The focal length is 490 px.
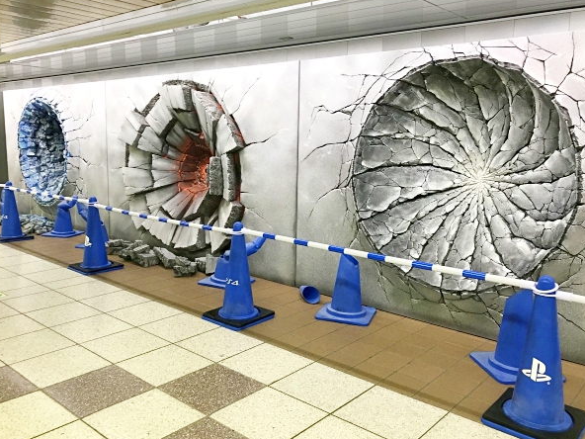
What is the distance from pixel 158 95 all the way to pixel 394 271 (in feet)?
13.0

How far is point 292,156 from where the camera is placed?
5.25m

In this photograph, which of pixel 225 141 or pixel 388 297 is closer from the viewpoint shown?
pixel 388 297

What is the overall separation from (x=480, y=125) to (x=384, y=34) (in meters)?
1.33

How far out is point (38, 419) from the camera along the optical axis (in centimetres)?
277

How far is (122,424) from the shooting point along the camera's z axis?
2749mm

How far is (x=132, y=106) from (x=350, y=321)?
458 cm

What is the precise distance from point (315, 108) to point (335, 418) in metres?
3.12

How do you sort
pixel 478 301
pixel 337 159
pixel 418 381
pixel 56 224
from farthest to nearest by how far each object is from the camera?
pixel 56 224 → pixel 337 159 → pixel 478 301 → pixel 418 381

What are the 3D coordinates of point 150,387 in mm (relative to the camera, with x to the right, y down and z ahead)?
(-927, 1094, 3191)

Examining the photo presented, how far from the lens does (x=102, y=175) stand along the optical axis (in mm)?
7636

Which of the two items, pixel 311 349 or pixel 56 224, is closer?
pixel 311 349

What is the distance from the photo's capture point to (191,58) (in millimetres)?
6441

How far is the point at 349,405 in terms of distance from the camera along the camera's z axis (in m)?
3.01

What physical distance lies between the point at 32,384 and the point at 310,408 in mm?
1830

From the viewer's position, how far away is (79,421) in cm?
276

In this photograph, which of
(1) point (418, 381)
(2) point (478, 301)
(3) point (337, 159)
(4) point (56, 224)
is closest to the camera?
(1) point (418, 381)

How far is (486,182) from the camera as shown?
411 centimetres

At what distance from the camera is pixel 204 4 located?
12.5 ft

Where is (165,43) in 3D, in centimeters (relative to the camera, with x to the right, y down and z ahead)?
(-147, -203, 563)

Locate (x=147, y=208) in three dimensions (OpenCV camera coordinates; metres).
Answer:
(-2.05, -0.16, 6.89)

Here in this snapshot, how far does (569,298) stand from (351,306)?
2.05 meters
